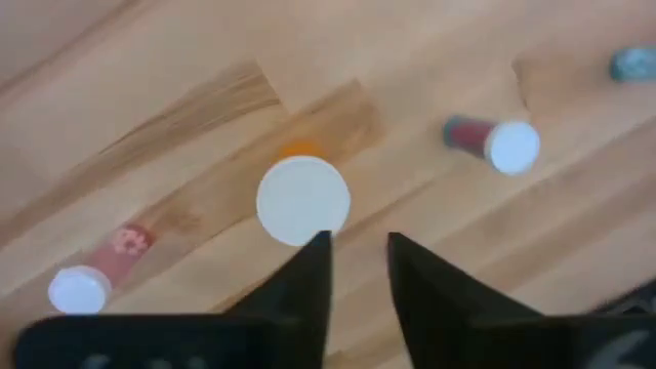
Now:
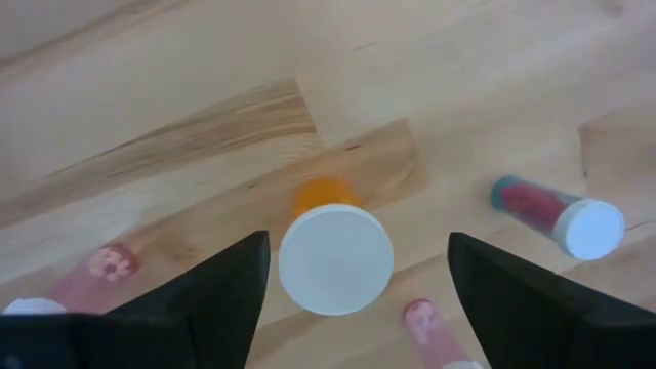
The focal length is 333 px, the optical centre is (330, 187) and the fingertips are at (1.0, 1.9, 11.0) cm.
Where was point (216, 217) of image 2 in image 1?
[210, 189]
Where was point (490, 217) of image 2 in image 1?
[444, 155]
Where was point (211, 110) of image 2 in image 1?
[188, 98]
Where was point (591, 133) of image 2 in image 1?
[525, 67]
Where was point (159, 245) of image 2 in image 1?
[167, 219]
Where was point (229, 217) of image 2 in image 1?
[220, 188]
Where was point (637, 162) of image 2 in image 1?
[569, 86]
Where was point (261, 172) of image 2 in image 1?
[240, 145]
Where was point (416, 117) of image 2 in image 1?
[366, 76]
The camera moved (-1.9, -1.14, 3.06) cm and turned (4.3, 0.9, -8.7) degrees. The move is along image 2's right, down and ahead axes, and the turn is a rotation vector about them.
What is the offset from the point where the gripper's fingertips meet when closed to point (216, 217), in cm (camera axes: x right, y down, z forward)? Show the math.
In image 1: (210, 189)
Lens distortion: small
With the camera's turn undone = (210, 189) rotated by (-4.3, -0.9, 8.7) degrees = (203, 195)
Disparity in y = 195 − 217 = -22 px
Pixels from centre = 195 − 187 = 8 px
Depth = (focal length × move down − pixels from centre × move ahead) ÷ disparity = (333 × (-1.14) − 8 × 3.06) ÷ (-22) = (-379.62 − 24.48) ÷ (-22) = -404.1 ÷ (-22) = 18.4 cm
Right of the camera = (x − centre x) × depth ÷ focal length = (216 − 330) × 18.4 ÷ 333 = -6.3 cm
Down from the camera = (y − centre y) × depth ÷ focal length = (217 − 187) × 18.4 ÷ 333 = 1.7 cm
From the fingertips = (right, down, depth) − fingertips = (-6.3, 1.7, 18.4) − (1.0, 1.9, 11.0) = (-7.3, -0.2, 7.4) cm
Would closing now pinch that exact spot? no
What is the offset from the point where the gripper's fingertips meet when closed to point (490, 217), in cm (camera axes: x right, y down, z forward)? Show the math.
In image 1: (444, 155)
Lens distortion: small
With the camera's turn undone = (444, 155) rotated by (-4.3, -0.9, 8.7) degrees = (440, 197)
Disparity in x = 440 − 490 = -50 px
Pixels from centre = 440 − 330 = 110 px
Depth = (focal length × move right − pixels from centre × move ahead) ÷ disparity = (333 × (-1.9) − 110 × 3.06) ÷ (-50) = (-632.7 − 336.6) ÷ (-50) = -969.3 ÷ (-50) = 19.4 cm
Right of the camera = (x − centre x) × depth ÷ focal length = (490 − 330) × 19.4 ÷ 333 = 9.3 cm
Down from the camera = (y − centre y) × depth ÷ focal length = (217 − 187) × 19.4 ÷ 333 = 1.7 cm
From the fingertips = (right, down, depth) − fingertips = (9.3, 1.7, 19.4) − (1.0, 1.9, 11.0) = (8.3, -0.2, 8.4) cm
Would closing now pinch that exact spot? no
